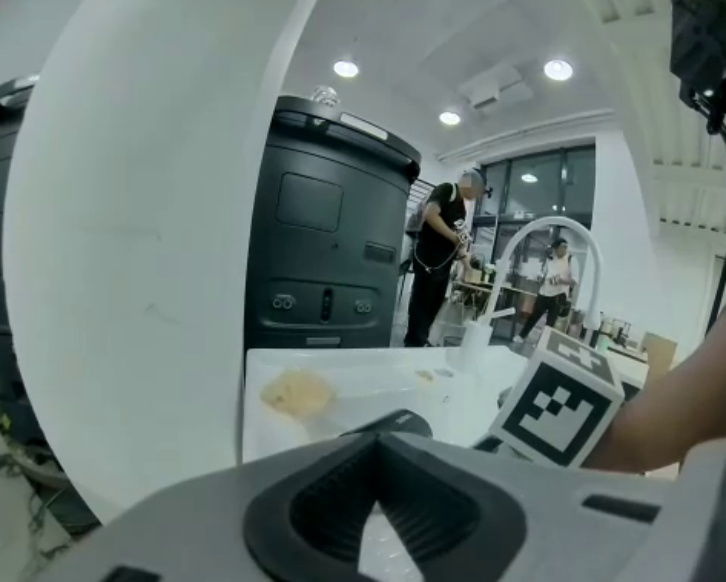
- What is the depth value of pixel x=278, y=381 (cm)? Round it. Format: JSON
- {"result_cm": 30}
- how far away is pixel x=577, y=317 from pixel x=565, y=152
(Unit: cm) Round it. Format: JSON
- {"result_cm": 376}
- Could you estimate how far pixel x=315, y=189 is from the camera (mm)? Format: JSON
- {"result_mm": 560}
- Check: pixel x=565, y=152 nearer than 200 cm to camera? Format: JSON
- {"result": false}
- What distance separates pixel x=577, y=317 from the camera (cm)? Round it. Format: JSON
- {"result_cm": 317}
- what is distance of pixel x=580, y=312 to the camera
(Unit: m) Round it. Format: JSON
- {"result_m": 3.18}
